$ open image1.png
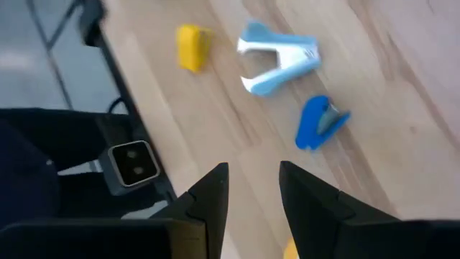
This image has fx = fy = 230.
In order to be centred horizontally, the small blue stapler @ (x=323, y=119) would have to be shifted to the left.
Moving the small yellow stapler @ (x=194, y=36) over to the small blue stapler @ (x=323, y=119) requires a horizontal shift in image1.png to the right.
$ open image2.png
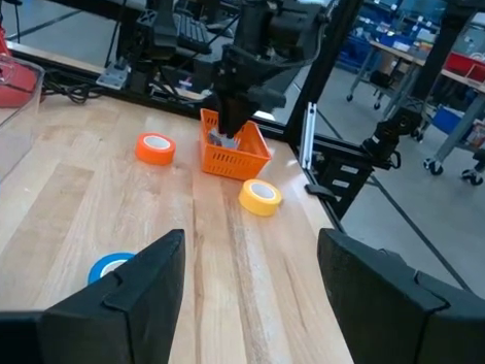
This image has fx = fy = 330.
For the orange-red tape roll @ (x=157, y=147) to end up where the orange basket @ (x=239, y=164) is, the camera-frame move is 5 in right, 1 in down and 1 in forward.
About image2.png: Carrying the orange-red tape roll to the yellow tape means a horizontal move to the right in the frame.
